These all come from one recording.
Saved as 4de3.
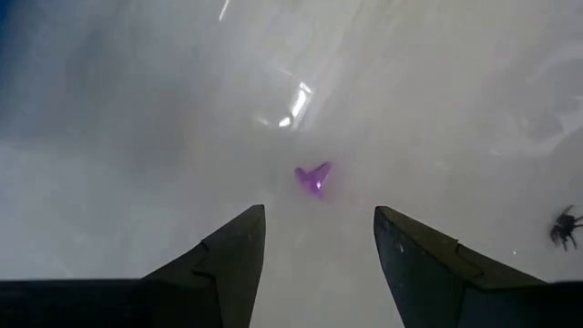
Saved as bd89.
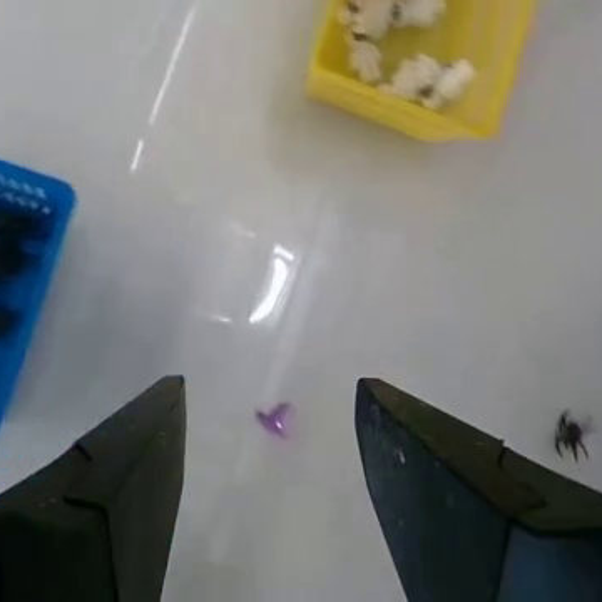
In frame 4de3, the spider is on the right.
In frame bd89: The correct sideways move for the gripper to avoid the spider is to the left.
